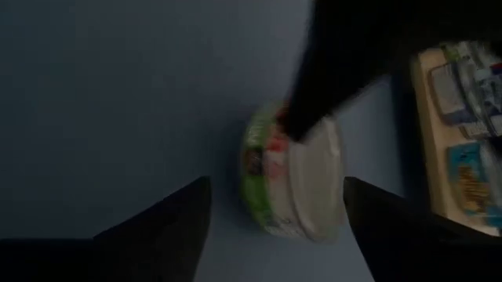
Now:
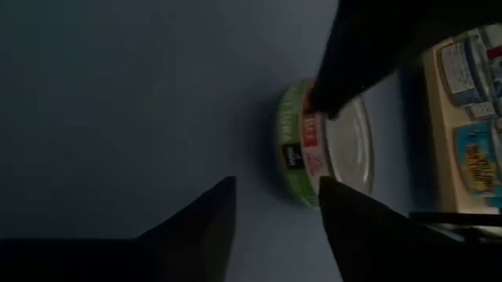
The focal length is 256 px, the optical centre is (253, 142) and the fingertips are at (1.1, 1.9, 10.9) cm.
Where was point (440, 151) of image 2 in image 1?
[432, 171]
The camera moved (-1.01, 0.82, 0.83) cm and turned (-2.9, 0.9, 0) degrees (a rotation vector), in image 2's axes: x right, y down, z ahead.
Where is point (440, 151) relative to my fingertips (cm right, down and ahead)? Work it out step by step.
Same point in image 1: (432, 171)
Lens distortion: small
With the camera's turn undone = (432, 171) rotated by (2.9, -0.9, 0) degrees = (425, 158)
Disparity in x = 425 - 440 = -15 px
Pixels from centre = 425 - 253 = 172 px
Depth = (focal length * move right - pixels from centre * move ahead) / disparity = (256 * (-1.01) - 172 * 0.83) / (-15) = (-258.56 - 142.76) / (-15) = -401.32 / (-15) = 26.8 cm
Right of the camera ≈ 19.9 cm
Down from the camera ≈ 0.9 cm
Offset = (right, down, depth) - fingertips = (19.9, 0.9, 26.8) - (1.1, 1.9, 10.9) = (18.8, -1.0, 15.9) cm
Between the fingers? no
